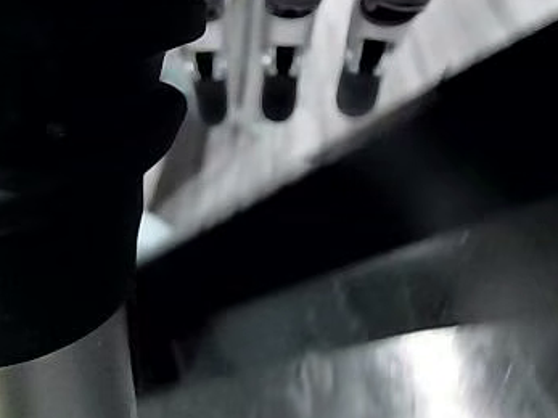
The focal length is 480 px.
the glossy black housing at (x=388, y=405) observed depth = 10.3 cm
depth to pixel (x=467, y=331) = 10.3 cm
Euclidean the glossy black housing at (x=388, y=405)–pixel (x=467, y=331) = 2.1 cm
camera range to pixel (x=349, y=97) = 15.4 cm
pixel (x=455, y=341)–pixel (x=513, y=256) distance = 2.4 cm
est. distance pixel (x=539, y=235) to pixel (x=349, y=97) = 6.7 cm
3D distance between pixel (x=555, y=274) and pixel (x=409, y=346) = 3.2 cm
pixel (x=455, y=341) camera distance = 10.2 cm
